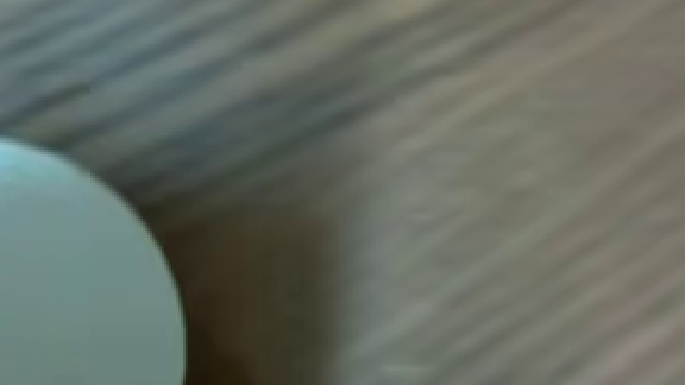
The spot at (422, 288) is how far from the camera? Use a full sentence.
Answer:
The estimated depth of the spot at (422, 288) from the camera is 10.6 cm.
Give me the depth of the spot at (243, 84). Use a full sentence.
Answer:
In this image, the depth of the spot at (243, 84) is roughly 10.0 cm.
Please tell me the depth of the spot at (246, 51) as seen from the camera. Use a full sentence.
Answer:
From where the picture was taken, the spot at (246, 51) is about 10.0 cm away.
